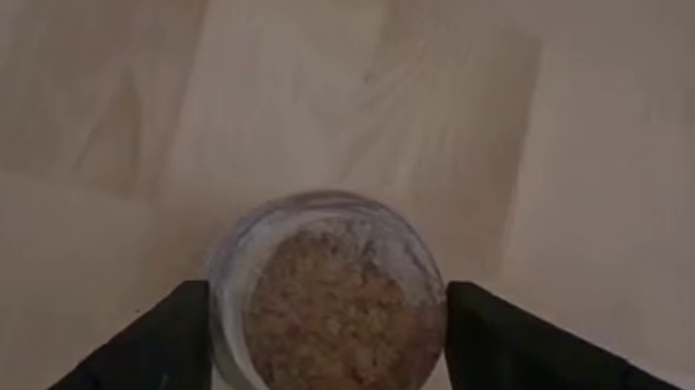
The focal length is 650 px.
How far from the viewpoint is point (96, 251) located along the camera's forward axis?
14.0cm

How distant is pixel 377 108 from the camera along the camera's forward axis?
0.16 m

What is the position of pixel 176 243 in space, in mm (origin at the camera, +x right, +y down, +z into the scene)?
(-40, 11, 145)

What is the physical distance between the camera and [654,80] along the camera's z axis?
17.8 centimetres

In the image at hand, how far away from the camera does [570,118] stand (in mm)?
172

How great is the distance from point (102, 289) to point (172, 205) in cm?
2.5

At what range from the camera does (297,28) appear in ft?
0.51

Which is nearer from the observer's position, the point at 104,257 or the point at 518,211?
the point at 104,257

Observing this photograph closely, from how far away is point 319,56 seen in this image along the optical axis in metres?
0.16

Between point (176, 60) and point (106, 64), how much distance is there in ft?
0.05

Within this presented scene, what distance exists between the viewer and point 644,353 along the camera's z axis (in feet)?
0.57

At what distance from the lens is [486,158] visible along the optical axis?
0.17 m

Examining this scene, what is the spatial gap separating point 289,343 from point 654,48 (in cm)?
13.5

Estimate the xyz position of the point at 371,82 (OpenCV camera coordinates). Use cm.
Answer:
(0.5, -2.7, 15.9)

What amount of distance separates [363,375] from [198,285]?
0.095 feet

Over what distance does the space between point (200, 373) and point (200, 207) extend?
2.55 inches

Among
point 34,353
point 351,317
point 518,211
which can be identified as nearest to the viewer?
point 351,317

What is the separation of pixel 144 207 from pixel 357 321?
68mm

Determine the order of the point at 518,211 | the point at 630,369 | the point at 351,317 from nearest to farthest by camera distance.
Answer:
the point at 630,369 < the point at 351,317 < the point at 518,211

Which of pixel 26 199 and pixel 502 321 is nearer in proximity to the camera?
pixel 502 321

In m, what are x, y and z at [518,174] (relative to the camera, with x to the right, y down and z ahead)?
(0.042, -0.005, 0.167)

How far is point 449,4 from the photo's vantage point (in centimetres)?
16.5

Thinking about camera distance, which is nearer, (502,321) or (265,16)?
(502,321)
